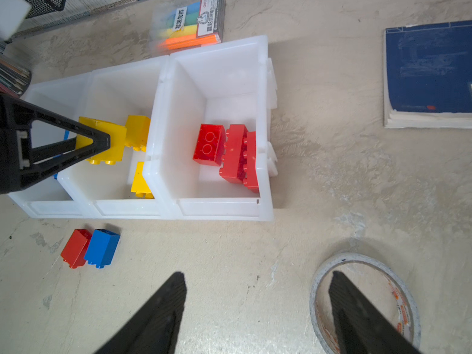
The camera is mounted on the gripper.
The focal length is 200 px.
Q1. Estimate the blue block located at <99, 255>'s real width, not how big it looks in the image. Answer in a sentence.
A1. The blue block located at <99, 255> is roughly 0.036m across.

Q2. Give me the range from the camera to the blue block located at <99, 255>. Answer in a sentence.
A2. Looking through the camera, the blue block located at <99, 255> is about 0.275m away.

